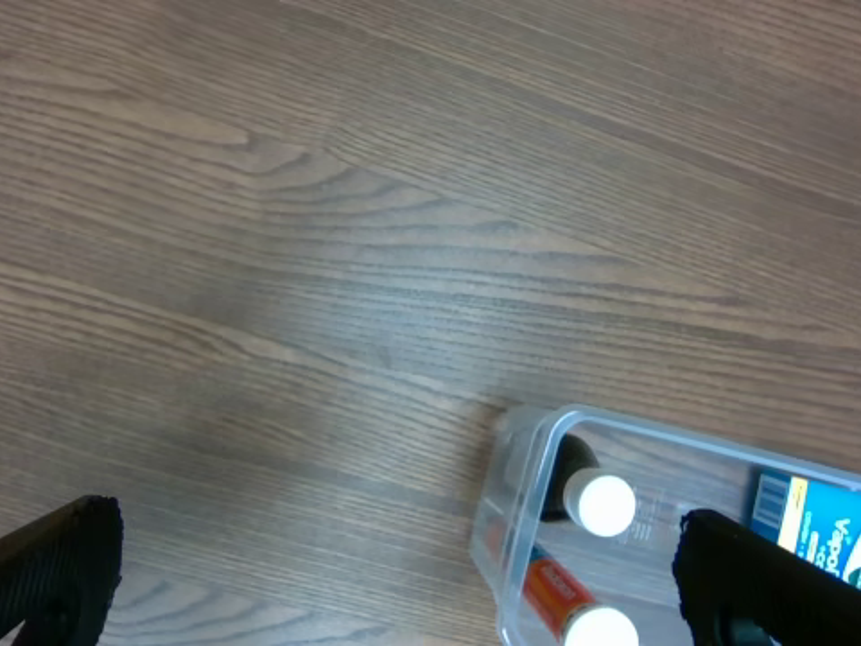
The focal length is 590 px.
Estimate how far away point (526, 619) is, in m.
0.307
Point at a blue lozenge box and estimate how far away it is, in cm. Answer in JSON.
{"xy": [822, 519], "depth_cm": 39.1}
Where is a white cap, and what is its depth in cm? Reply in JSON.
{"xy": [600, 499], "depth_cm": 28.1}
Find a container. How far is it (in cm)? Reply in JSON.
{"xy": [687, 469], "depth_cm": 41.7}
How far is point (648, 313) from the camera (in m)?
0.414
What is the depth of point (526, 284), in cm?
39.8
